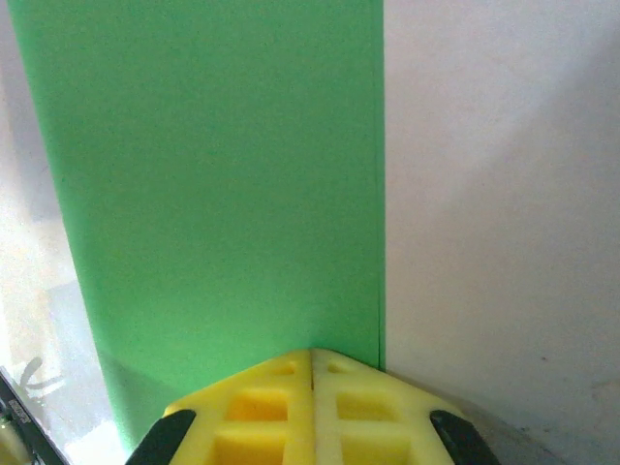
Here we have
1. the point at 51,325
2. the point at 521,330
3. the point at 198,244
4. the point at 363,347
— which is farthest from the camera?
the point at 51,325

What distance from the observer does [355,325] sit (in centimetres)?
8.1

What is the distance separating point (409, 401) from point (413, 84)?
54 mm

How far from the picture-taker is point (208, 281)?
10.6cm

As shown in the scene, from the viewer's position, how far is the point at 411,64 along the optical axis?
0.061 meters

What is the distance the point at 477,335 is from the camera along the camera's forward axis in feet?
0.215

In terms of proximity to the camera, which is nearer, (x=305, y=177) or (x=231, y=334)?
(x=305, y=177)

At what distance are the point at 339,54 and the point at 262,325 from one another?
6.6 centimetres

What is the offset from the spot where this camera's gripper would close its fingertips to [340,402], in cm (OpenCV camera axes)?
(0.5, -0.2, -2.3)

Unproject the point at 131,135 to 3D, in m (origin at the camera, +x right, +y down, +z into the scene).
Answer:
(-0.051, -0.028, 0.110)

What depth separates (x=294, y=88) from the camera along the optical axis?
0.240ft

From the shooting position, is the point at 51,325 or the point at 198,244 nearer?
the point at 198,244

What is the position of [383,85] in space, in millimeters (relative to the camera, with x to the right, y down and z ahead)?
(13, -25, 64)

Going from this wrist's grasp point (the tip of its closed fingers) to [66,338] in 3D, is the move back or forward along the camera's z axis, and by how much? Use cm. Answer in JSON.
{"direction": "forward", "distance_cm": 12.9}

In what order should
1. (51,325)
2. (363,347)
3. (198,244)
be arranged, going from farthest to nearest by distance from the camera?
(51,325), (198,244), (363,347)

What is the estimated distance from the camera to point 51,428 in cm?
31.9

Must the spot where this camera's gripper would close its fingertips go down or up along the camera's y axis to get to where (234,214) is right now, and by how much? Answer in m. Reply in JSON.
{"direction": "up", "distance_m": 0.038}

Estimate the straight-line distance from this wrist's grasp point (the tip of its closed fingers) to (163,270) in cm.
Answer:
5.9

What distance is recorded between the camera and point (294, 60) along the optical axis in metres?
0.072

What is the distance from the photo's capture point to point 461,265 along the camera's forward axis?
0.210 ft

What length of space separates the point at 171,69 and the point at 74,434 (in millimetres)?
294

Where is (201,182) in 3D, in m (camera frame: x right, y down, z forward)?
(-0.027, -0.013, 0.097)

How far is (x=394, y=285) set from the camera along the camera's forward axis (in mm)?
73

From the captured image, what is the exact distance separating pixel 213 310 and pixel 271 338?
0.021 meters

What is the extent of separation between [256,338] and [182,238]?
0.035 metres
